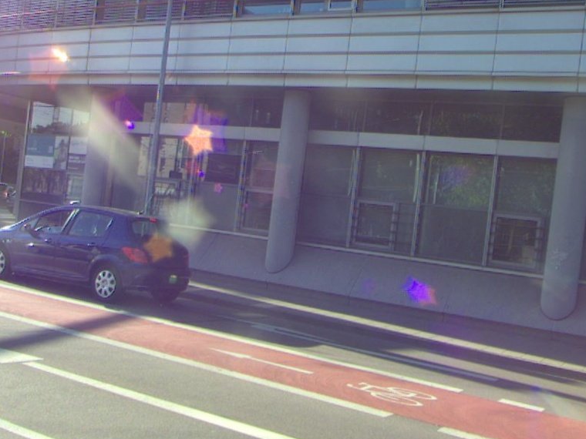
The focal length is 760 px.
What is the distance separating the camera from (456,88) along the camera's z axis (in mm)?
14617

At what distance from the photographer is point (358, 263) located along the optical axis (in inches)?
640

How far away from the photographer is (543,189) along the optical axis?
49.7 feet

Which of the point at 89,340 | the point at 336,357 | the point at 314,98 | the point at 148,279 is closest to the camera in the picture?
the point at 89,340

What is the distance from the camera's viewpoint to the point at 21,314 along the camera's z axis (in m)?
10.0

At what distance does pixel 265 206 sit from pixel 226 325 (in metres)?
9.12

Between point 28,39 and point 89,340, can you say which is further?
point 28,39

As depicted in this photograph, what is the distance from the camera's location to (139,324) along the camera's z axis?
1047cm

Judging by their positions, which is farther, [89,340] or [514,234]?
[514,234]

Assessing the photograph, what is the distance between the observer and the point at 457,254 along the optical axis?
51.3 feet

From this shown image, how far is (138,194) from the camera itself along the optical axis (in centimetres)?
2003

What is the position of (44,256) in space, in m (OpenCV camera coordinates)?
(-4.25, 0.62, 12.91)

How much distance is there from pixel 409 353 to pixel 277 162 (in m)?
6.53

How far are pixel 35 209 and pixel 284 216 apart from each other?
433 inches

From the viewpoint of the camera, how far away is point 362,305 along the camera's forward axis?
15597 mm

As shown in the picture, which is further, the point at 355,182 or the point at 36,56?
the point at 36,56

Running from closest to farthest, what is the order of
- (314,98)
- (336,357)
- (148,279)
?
(336,357) → (148,279) → (314,98)

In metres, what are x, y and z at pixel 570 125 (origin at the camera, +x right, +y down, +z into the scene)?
(5.03, -1.64, 13.97)

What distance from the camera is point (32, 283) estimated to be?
1362 centimetres

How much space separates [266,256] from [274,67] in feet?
13.2

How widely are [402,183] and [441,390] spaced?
8.34 meters

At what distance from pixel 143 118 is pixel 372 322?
9.54 m

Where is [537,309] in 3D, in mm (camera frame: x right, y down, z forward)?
(4507, 1600, 14171)
